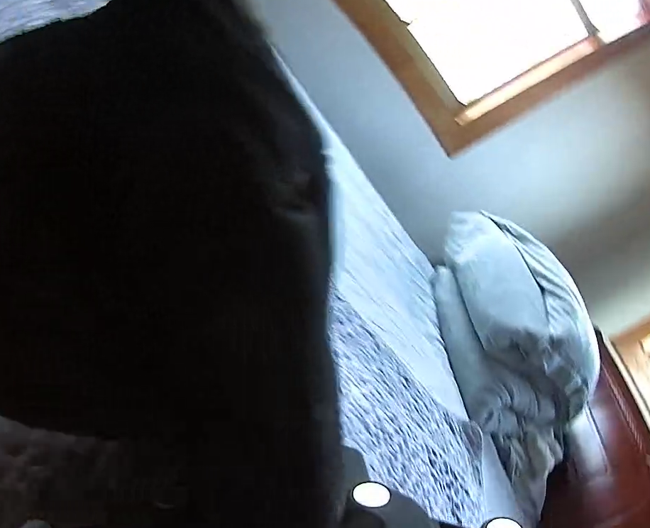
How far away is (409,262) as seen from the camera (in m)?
1.44

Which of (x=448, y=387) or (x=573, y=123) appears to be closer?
(x=448, y=387)

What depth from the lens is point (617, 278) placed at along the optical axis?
2454mm

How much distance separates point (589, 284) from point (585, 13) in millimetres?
1684

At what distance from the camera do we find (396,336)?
88.2 centimetres

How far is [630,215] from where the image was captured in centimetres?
229.2

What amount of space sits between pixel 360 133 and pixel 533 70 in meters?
1.09

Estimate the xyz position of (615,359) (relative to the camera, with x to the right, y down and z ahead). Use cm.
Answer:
(147.1, 42.2, 178.9)

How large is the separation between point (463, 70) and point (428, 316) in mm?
1510

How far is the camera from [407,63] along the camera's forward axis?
6.556 ft

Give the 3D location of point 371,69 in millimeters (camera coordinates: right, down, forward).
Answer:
(249, -960, 1996)

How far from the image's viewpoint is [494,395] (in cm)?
117.0

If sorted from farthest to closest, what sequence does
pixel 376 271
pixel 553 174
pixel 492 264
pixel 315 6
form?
pixel 553 174 > pixel 315 6 > pixel 492 264 > pixel 376 271

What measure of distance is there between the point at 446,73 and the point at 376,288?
166.5cm

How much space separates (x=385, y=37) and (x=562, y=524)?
2.23m

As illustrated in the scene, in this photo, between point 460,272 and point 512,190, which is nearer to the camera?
point 460,272

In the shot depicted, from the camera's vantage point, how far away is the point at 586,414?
159.1 centimetres

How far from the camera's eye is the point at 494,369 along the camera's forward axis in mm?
1208

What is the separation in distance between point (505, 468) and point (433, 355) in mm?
516

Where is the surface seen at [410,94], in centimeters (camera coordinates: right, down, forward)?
(44.8, -85.8, 207.1)

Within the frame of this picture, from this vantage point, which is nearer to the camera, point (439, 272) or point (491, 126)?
point (439, 272)

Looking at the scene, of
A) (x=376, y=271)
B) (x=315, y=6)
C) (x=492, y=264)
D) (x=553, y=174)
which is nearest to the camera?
(x=376, y=271)

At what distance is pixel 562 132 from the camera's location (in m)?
2.13
